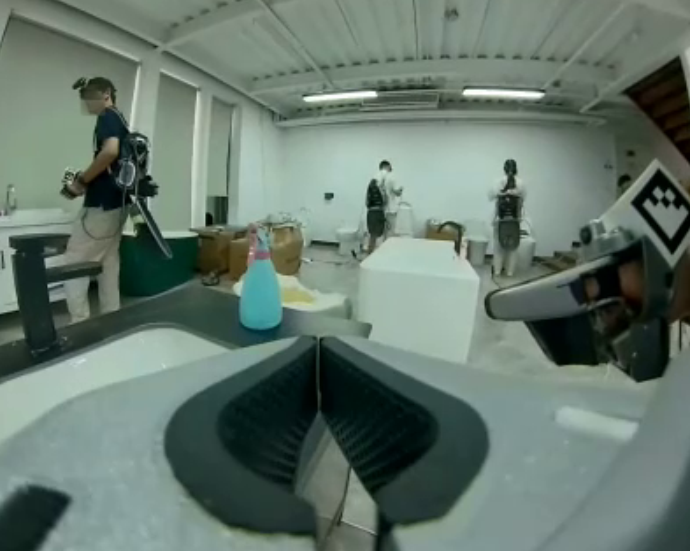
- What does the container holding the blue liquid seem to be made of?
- Clear plastic
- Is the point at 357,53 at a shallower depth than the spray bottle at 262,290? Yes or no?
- no
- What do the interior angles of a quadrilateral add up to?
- 360 degrees
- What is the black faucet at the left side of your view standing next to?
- A white sink basin
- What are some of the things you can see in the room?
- People with backpacks, a faucet, a sink, a spray bottle, cardboard boxes, ceiling lights
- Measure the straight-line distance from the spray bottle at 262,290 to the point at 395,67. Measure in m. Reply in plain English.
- Around 3.74 m.
